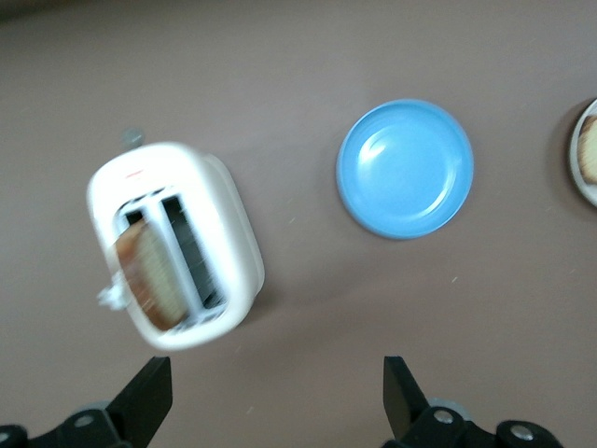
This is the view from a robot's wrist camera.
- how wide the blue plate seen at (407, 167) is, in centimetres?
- Somewhere near 20.2 cm.
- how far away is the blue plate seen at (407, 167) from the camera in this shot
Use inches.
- Maybe 21.2 in.
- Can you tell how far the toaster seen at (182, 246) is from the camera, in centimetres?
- Approximately 39.5 cm.
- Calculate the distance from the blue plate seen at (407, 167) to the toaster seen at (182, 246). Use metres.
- My estimate is 0.341 m.
